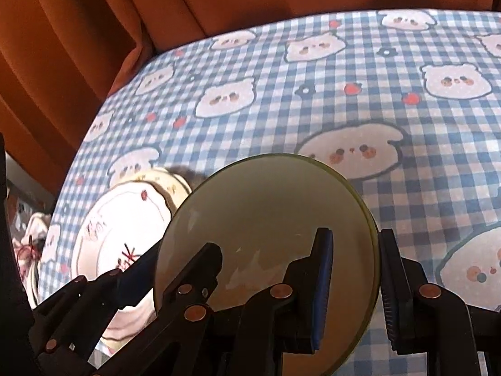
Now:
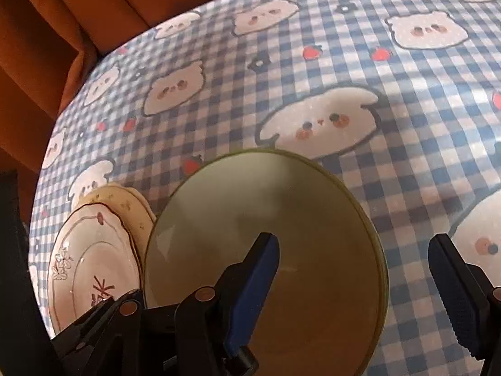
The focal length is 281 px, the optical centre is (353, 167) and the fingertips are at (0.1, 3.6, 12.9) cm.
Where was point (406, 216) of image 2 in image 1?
[411, 238]
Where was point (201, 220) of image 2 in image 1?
[232, 203]
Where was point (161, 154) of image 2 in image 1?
[207, 154]
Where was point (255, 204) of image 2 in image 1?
[279, 199]
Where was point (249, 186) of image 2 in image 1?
[275, 183]
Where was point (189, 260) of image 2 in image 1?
[213, 234]
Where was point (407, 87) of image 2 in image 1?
[430, 130]
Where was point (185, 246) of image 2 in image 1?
[213, 223]
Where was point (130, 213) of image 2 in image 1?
[174, 196]
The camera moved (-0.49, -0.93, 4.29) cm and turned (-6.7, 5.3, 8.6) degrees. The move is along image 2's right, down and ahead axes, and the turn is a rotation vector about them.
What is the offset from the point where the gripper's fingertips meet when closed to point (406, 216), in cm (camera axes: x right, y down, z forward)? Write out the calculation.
In image 1: (411, 238)
Lens distortion: too large to triangulate
Depth by eye ≈ 21.4 cm
Right of the camera ≈ 4.2 cm
Down from the camera ≈ 3.8 cm
From the fingertips = (right, down, depth) − fingertips = (4.2, 3.8, 21.4) − (0.1, 3.6, 12.9) = (4.1, 0.2, 8.5) cm
Would closing now pinch that exact spot? no
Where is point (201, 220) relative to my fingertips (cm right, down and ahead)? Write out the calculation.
In image 1: (232, 203)
Lens distortion: significant, but it mostly cancels in the depth
With the camera's turn undone = (232, 203) rotated by (6.7, -5.3, -8.6) degrees = (206, 191)
Shift in y = 191 − 220 = -29 px
Pixels from centre = 191 − 167 = 24 px
Depth = (focal length × move down − pixels from centre × move ahead) / shift = (281 × (-0.93) − 24 × 4.29) / (-29) = (-261.33 − 102.96) / (-29) = -364.29 / (-29) = 12.6 cm
Right of the camera ≈ -7.7 cm
Down from the camera ≈ 2.7 cm
From the fingertips = (right, down, depth) − fingertips = (-7.7, 2.7, 12.6) − (0.1, 3.6, 12.9) = (-7.8, -0.9, -0.3) cm
Would closing now pinch that exact spot? no
